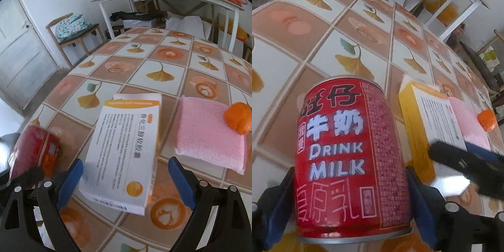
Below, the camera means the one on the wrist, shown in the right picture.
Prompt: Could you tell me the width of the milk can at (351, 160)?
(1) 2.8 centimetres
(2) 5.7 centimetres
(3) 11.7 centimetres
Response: 2

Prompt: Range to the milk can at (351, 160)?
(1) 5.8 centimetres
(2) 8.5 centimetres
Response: 2

